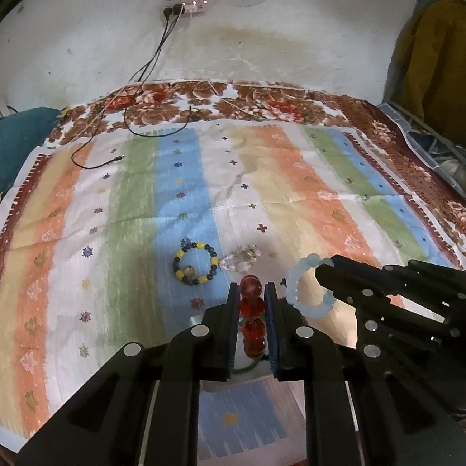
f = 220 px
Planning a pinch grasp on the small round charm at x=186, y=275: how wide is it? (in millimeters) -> about 75 mm
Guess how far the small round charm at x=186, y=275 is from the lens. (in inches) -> about 13.0 in
